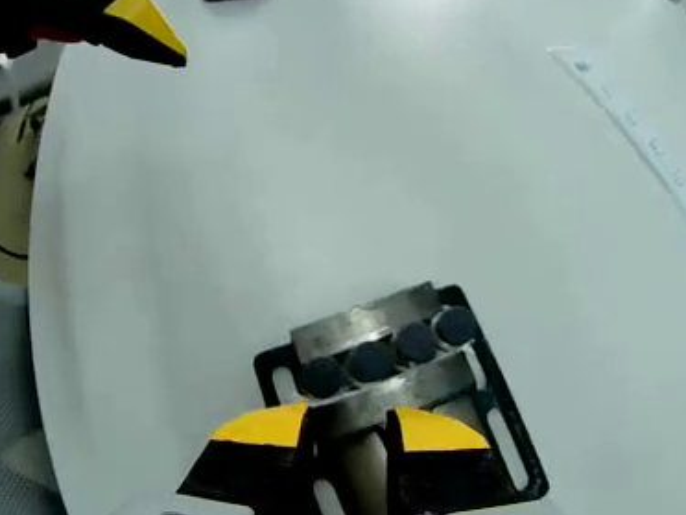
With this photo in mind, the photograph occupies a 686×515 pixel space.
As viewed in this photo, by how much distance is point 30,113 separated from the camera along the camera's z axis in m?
1.22

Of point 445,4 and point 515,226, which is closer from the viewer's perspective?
point 515,226

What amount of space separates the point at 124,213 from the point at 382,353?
0.756 feet

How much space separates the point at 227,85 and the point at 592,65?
421 mm

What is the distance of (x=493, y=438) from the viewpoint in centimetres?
20.3

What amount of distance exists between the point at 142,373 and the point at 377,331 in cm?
15.6

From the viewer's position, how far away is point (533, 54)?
362 mm

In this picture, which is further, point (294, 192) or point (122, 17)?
point (294, 192)

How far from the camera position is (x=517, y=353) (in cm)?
23.1

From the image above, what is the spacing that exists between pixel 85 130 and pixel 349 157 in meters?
0.27

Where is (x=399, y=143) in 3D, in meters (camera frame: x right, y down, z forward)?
(0.045, -0.091, 0.301)

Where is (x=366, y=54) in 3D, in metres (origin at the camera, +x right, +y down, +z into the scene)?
(0.023, -0.201, 0.351)

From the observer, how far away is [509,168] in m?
0.29

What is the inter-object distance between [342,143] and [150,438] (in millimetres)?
257

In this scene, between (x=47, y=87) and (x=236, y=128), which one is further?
(x=47, y=87)

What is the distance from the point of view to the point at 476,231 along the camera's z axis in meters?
0.27

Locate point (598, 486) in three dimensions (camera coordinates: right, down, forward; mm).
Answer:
(169, 158, 188)

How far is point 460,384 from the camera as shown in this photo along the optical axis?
184mm

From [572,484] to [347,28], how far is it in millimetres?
459

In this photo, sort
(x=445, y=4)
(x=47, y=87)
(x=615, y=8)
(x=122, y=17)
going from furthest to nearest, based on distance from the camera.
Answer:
(x=47, y=87), (x=615, y=8), (x=445, y=4), (x=122, y=17)

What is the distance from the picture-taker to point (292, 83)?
331 mm

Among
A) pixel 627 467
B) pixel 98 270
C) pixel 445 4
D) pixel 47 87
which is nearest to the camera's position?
pixel 627 467

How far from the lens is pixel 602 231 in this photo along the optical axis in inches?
10.51
